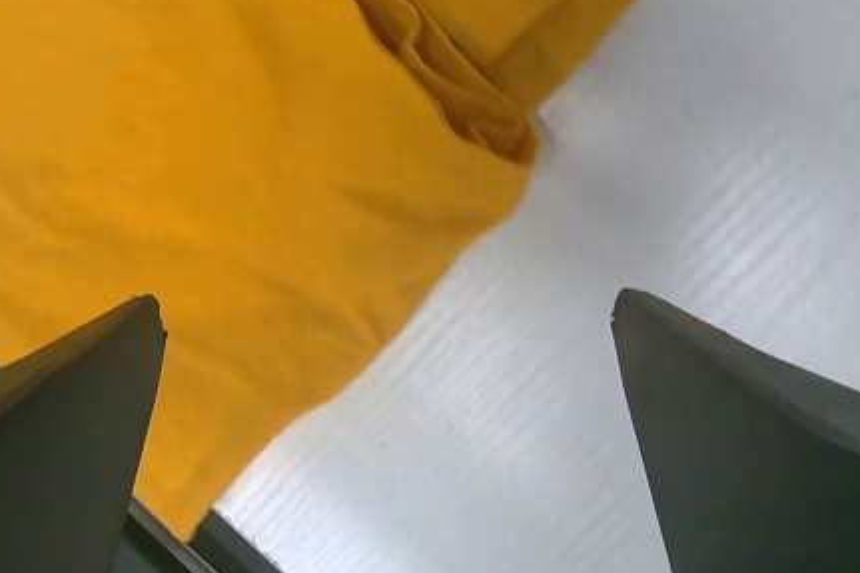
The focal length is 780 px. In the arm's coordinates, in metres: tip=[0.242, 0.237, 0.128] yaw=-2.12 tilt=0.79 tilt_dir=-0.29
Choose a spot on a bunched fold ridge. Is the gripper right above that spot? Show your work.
Bunched fold ridge: pixel (422, 42)
Spot straight below the gripper: (468, 240)
Error right in the image ~ -0.014 m
Error up in the image ~ 0.059 m
Image right, in the arm's axes = (cos(yaw), sin(yaw)) = (cos(-2.12), sin(-2.12)) = (-0.522, -0.853)
Image up, in the arm's axes = (-sin(yaw), cos(yaw)) = (0.853, -0.522)
Move = error right * image right + error up * image up = -0.014 * (-0.522, -0.853) + 0.059 * (0.853, -0.522) = (0.058, -0.019) m
Target = tip + move = (0.242, 0.237) + (0.058, -0.019) = (0.300, 0.218) m
Length of the move = sqrt(0.058**2 + (-0.019)**2) = 0.061 m
Lined up (within 0.02 m)? 0.061 >= 0.02, so no
